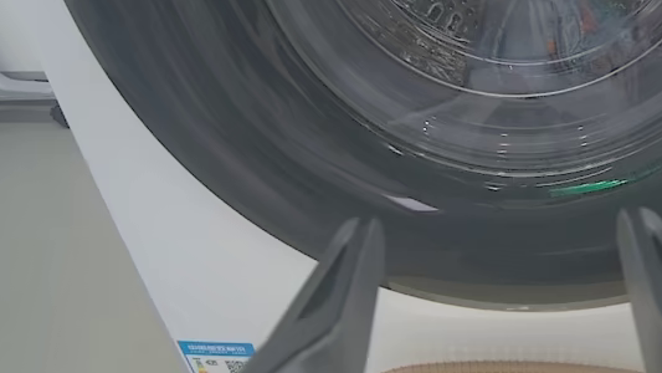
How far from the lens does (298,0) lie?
375 millimetres

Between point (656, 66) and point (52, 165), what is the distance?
0.98 meters

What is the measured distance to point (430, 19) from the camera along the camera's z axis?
382 mm

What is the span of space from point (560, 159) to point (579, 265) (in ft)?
0.23

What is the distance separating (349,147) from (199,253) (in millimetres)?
167

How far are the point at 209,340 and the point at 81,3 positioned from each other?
29.8 centimetres

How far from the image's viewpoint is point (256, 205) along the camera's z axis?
40.6cm

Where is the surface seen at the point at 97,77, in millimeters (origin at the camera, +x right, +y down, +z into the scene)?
(-141, -68, 420)

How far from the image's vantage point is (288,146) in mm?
387

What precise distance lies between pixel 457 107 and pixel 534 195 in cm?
7.9

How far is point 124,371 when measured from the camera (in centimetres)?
72.1

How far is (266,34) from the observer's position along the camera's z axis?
0.38 m

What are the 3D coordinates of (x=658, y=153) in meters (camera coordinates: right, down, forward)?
(0.198, -0.019, 0.335)

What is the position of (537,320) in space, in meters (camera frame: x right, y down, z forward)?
(0.158, 0.105, 0.452)

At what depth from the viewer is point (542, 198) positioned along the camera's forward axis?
364 mm

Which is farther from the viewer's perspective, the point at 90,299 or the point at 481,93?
the point at 90,299

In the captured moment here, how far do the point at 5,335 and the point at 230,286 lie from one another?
414mm

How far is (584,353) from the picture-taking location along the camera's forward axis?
46.1 cm

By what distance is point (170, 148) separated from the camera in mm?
405
